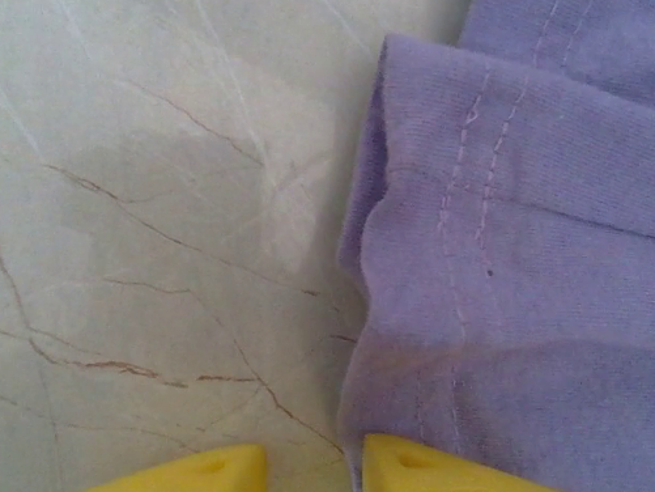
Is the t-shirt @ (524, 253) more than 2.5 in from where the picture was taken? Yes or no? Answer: yes
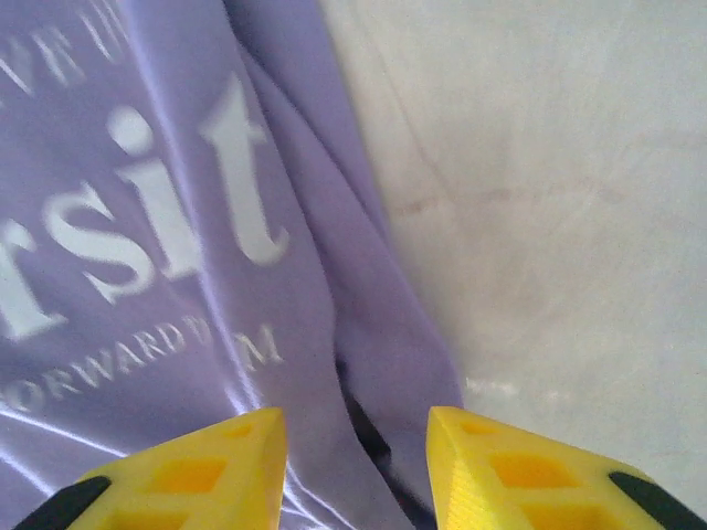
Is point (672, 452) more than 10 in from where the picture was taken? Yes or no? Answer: no
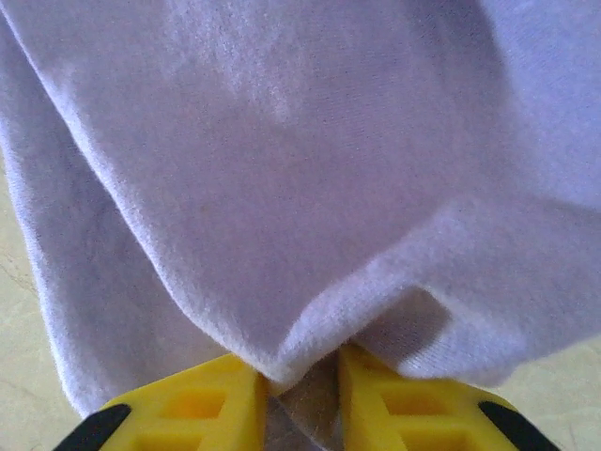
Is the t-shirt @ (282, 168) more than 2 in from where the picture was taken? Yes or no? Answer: yes
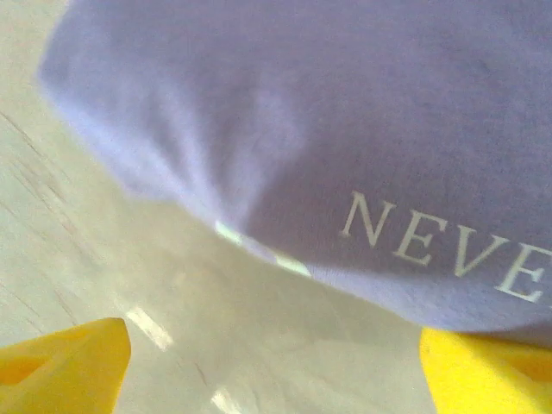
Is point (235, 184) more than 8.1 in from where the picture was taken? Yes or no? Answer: no
